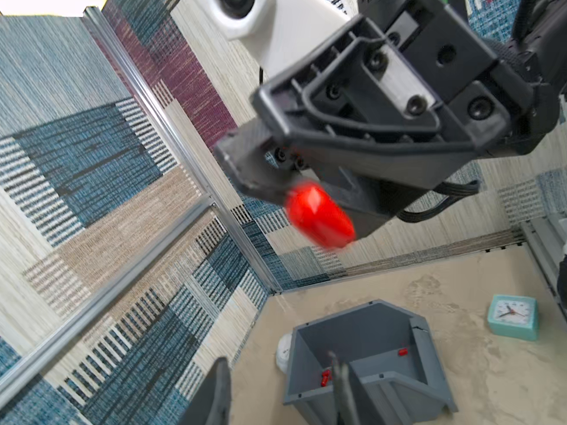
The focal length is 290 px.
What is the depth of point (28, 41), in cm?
63.5
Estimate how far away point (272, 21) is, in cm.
13.4
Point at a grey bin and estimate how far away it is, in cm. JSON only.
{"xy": [370, 331], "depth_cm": 56.8}
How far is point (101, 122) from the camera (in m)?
0.711
